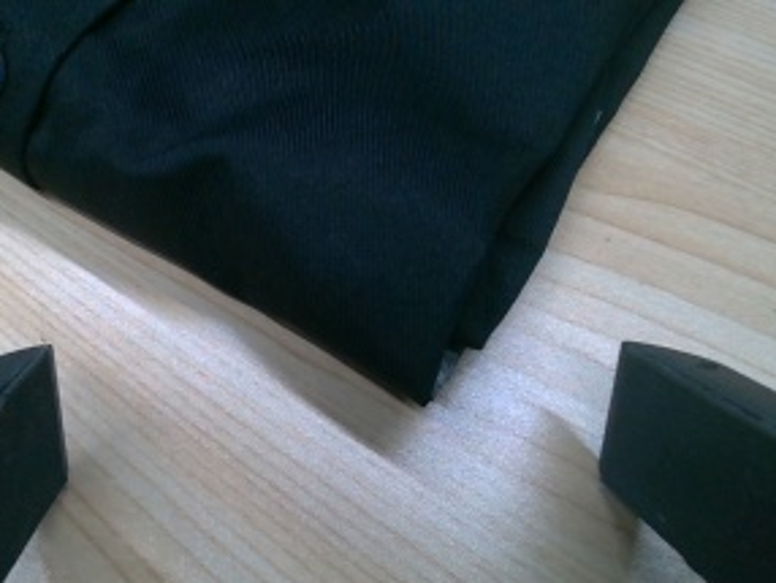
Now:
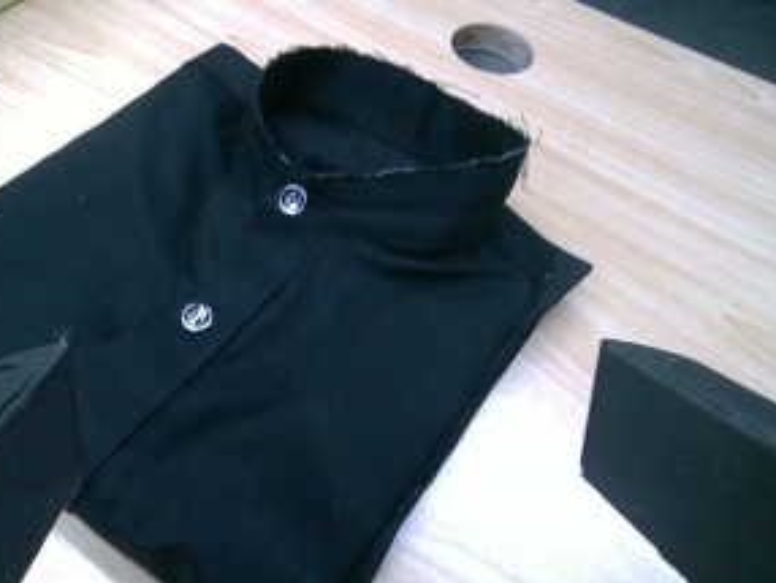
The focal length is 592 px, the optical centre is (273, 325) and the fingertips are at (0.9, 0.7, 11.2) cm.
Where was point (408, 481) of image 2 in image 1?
[594, 80]
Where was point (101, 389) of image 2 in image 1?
out of view
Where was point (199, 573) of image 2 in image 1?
[252, 211]
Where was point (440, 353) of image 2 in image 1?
out of view
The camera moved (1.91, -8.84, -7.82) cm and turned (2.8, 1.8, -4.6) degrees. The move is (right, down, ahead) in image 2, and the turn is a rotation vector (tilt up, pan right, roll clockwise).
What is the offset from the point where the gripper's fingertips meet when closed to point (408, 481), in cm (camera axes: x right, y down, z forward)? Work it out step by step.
In image 1: (594, 80)
Lens distortion: small
Corrected for the turn = (594, 80) rotated by (-2.8, -1.8, 4.6) degrees = (582, 142)
Shift in y = 142 - 481 = -339 px
Pixels from centre = 142 - 325 = -183 px
Depth = (focal length * move down - pixels from centre * move ahead) / shift = (592 * (-8.84) - (-183) * (-7.82)) / (-339) = (-5233.28 - 1431.06) / (-339) = -6664.34 / (-339) = 19.7 cm
Right of the camera = (x - centre x) * depth / focal length = (408 - 273) * 19.7 / 592 = 4.5 cm
Down from the camera = (y - centre y) * depth / focal length = (481 - 325) * 19.7 / 592 = 5.2 cm
Offset = (right, down, depth) - fingertips = (4.5, 5.2, 19.7) - (0.9, 0.7, 11.2) = (3.6, 4.5, 8.5) cm
Is that point where the fingertips would close? no
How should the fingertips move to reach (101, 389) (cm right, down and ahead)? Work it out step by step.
In image 1: out of view, so can't triangulate
Depth by eye ~ 19.4 cm
Right of the camera = (x - centre x) * depth / focal length = (101 - 273) * 19.4 / 592 = -5.6 cm
Down from the camera = (y - centre y) * depth / focal length = (389 - 325) * 19.4 / 592 = 2.1 cm
Offset = (right, down, depth) - fingertips = (-5.6, 2.1, 19.4) - (0.9, 0.7, 11.2) = (-6.5, 1.4, 8.2) cm
Is that point where the fingertips would close? no
